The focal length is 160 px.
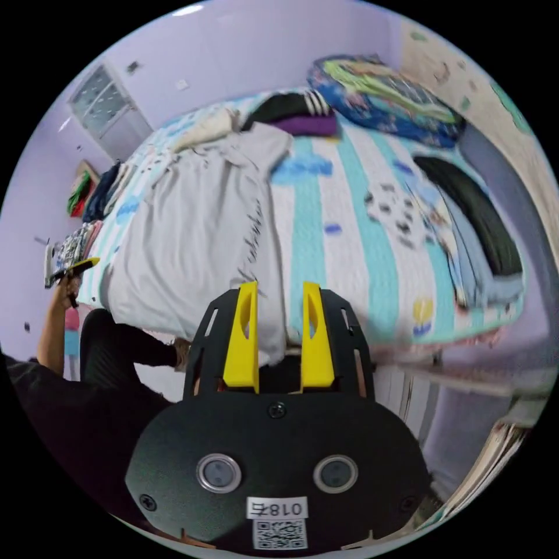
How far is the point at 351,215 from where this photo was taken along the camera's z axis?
33.9 centimetres

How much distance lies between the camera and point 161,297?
344mm

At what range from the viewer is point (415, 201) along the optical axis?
32.6 cm

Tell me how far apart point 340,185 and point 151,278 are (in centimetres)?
56.1

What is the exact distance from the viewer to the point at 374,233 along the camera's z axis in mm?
317

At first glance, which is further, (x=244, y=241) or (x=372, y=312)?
(x=244, y=241)

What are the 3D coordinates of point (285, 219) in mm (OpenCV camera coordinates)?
(12, -143, 351)

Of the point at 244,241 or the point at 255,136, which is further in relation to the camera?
the point at 255,136

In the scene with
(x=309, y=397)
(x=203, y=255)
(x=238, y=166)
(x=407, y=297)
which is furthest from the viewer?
(x=238, y=166)

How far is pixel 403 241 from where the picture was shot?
0.298 m

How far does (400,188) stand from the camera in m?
0.343

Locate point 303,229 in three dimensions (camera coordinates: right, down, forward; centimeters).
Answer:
(4.9, -11.7, 33.9)

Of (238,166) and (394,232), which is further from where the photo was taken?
(238,166)

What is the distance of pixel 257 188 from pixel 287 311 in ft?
1.062

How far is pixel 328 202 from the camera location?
0.356 m

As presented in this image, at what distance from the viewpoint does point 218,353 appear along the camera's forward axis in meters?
0.068

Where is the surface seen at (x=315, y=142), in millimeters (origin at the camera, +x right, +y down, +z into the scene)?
(122, -490, 436)

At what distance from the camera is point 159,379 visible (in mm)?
827

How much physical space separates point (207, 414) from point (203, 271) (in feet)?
1.104

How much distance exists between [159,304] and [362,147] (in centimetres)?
79.4

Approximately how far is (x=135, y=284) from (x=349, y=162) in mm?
732

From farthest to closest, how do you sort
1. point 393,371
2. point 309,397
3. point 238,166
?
point 393,371, point 238,166, point 309,397

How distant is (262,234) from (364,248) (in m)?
0.220
